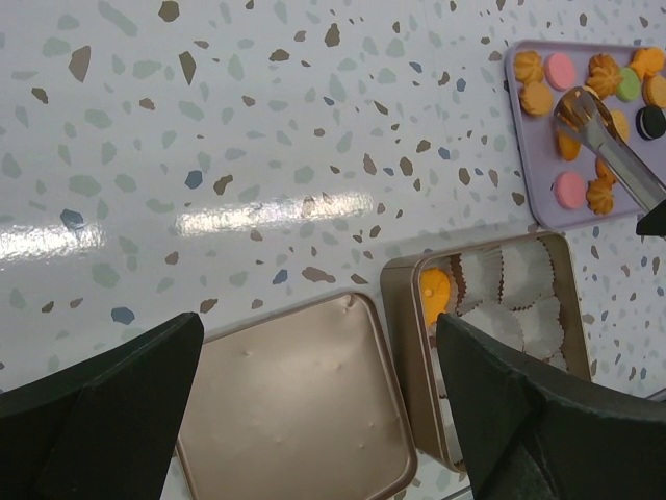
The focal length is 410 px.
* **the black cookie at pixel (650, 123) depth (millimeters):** 537
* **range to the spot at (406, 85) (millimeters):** 400
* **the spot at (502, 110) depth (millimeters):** 450
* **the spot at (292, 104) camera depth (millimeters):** 352
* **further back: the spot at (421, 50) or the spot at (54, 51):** spot at (421, 50)
